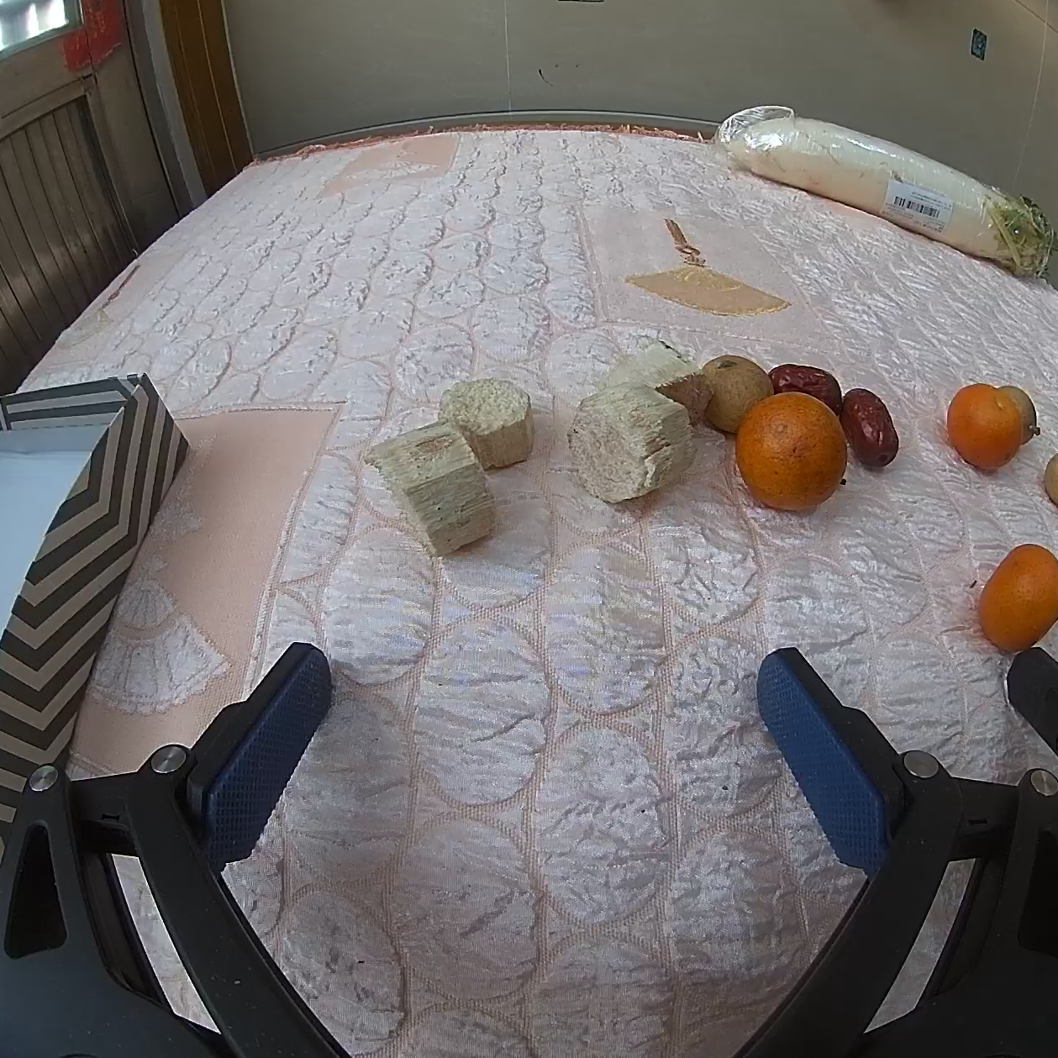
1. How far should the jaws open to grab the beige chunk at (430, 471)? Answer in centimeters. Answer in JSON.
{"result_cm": 2.0}
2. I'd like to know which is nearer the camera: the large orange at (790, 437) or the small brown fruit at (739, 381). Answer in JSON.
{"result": "large orange"}
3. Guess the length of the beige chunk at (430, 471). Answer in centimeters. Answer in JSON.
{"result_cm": 3.1}
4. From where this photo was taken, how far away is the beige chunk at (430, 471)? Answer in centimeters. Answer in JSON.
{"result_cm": 11.2}
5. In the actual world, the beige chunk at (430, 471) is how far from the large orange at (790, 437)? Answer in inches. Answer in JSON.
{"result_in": 3.5}
